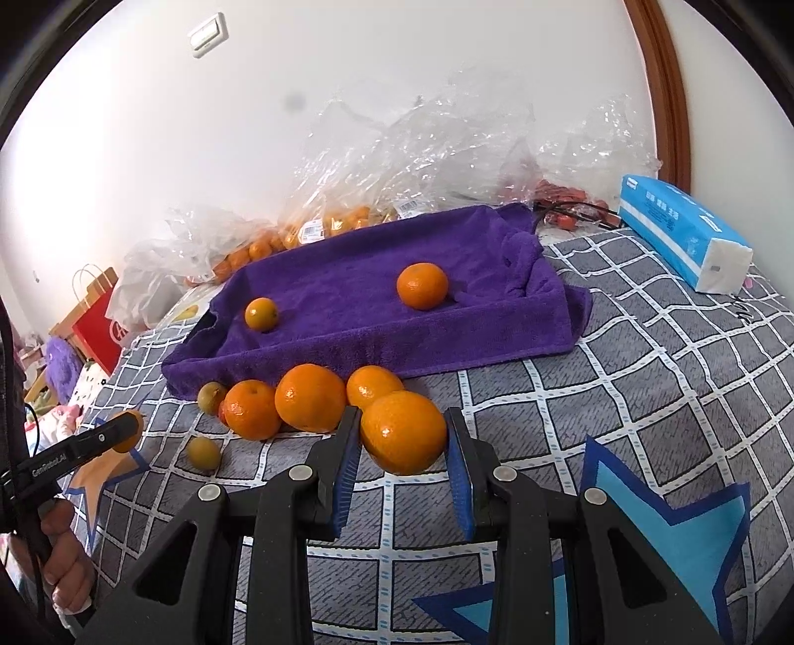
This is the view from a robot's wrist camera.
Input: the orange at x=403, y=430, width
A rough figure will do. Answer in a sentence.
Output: The span of the orange at x=403, y=430 from edge to edge is 1 inch.
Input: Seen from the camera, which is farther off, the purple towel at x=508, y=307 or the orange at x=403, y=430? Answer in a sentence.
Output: Of the purple towel at x=508, y=307 and the orange at x=403, y=430, the more remote from the camera is the purple towel.
